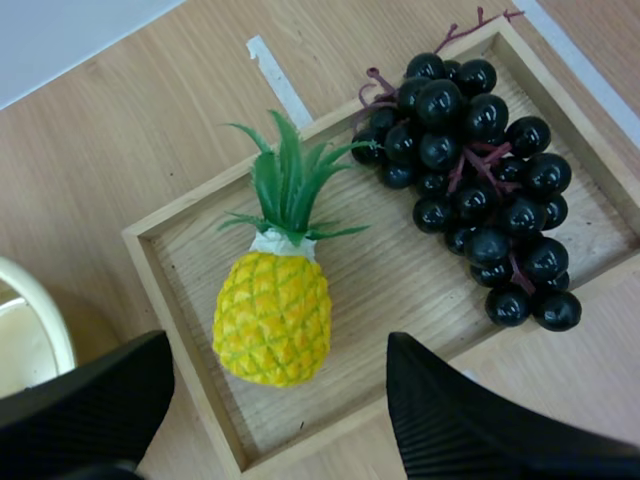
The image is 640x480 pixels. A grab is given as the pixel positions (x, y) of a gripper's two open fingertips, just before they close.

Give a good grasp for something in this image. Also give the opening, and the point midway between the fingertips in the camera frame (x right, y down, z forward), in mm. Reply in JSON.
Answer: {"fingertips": [[241, 222], [359, 319]], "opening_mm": 81, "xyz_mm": [-13, 13, 201]}

